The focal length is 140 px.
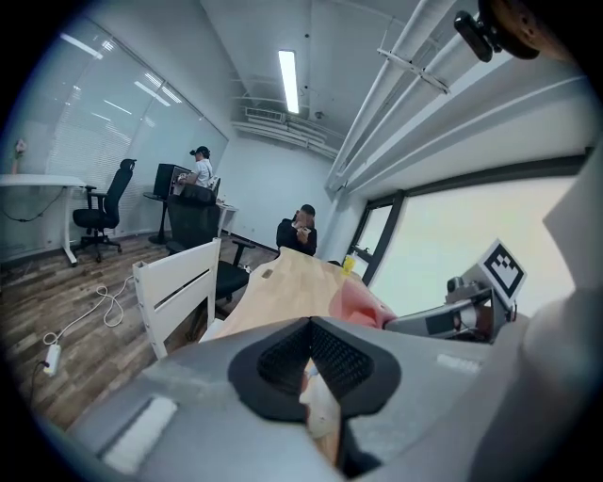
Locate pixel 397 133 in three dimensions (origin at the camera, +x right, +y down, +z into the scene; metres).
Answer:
(0.821, -1.005, 0.945)

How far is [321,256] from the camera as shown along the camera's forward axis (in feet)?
10.137

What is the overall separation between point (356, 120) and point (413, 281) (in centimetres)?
141.4

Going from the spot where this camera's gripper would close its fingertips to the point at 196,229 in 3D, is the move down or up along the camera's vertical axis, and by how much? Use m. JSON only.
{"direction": "up", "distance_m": 0.190}

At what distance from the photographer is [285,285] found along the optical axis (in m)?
0.610

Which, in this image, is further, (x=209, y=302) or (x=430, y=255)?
(x=430, y=255)

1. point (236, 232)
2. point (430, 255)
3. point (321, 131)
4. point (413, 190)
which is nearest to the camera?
point (430, 255)

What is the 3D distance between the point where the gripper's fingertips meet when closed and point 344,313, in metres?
0.081

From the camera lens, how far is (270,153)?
315.9 cm

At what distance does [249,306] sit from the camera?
39.4cm

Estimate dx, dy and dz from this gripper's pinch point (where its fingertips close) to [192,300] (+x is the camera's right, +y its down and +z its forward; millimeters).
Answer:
(-398, 140, 288)

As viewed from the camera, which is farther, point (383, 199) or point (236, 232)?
point (236, 232)

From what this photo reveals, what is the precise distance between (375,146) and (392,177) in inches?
13.87

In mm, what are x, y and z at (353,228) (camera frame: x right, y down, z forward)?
(820, -284, 2332)

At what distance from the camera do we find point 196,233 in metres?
1.047

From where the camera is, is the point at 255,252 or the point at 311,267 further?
the point at 255,252

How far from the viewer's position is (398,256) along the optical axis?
1.252 metres

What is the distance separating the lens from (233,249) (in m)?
2.693

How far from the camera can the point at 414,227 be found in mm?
1141

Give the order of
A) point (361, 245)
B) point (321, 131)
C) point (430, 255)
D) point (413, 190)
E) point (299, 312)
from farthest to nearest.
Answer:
point (321, 131), point (361, 245), point (413, 190), point (430, 255), point (299, 312)

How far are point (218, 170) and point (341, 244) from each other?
11.832 ft

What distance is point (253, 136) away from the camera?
10.107 ft

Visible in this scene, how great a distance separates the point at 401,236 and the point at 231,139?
4378mm

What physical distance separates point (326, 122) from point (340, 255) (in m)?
2.689

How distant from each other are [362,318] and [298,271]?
0.697 meters

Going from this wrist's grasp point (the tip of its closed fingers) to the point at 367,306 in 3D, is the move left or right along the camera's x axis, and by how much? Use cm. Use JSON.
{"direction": "right", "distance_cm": 6.6}

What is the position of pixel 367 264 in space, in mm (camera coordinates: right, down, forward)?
(788, 241, 1701)
